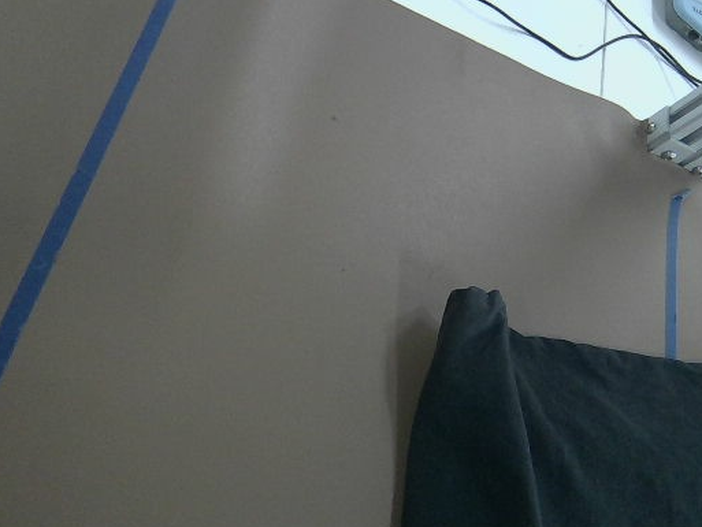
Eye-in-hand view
[request] Need the closer of the point at (320, 344) and the point at (594, 199) to the camera. Use a full sentence.
[reply] From the camera's viewpoint, the closer of the point at (320, 344) and the point at (594, 199) is the point at (320, 344).
[request] How far does the camera sit from the point at (605, 307)? Use a full sentence.
[reply] Measured from the camera, the point at (605, 307) is 43.7 centimetres away.
[request] What's the distance from my viewpoint to the point at (427, 85)? Use a full sentence.
[reply] Measured from the camera, the point at (427, 85) is 44.5 centimetres away.
[request] The point at (221, 190) is how far from the camera? Use a full sentence.
[reply] The point at (221, 190) appears at a camera distance of 36.4 centimetres.
[request] Where along the depth axis is the shirt at pixel (587, 478), counting from the camera? Use a full sentence.
[reply] The estimated depth of the shirt at pixel (587, 478) from the camera is 38.2 centimetres.
